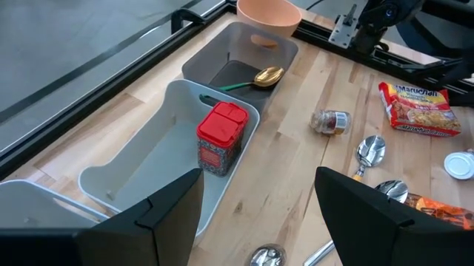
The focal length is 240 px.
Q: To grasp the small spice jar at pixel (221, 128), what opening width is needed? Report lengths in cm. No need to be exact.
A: About 6 centimeters.
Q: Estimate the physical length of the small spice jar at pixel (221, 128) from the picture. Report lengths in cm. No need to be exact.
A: I'd say 10 centimeters.
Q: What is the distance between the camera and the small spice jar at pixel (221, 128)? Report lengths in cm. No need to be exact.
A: About 29 centimeters.
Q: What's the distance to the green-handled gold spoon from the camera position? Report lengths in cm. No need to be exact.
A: Looks like 47 centimeters.
